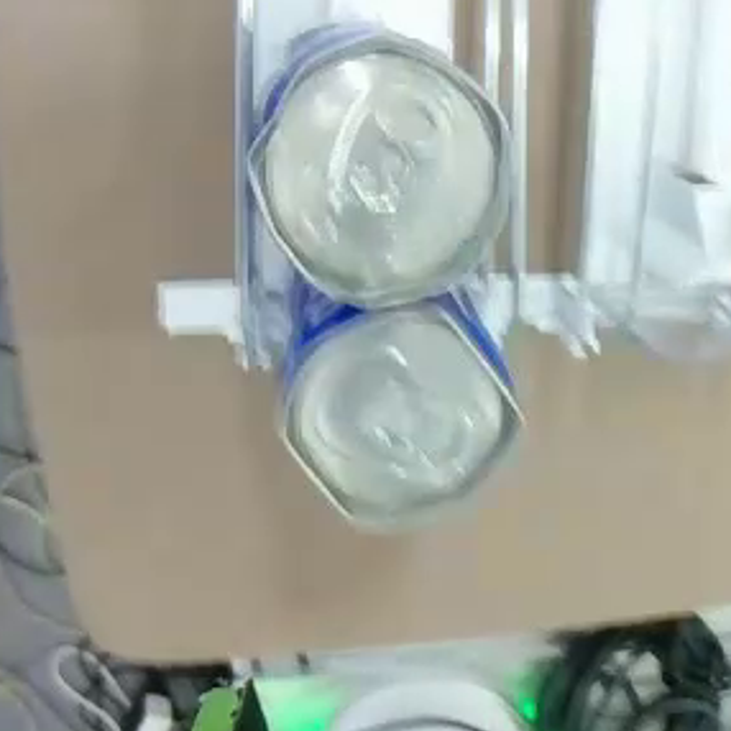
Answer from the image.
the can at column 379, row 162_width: 5.4 centimeters.
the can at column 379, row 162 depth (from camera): 17.5 centimeters.
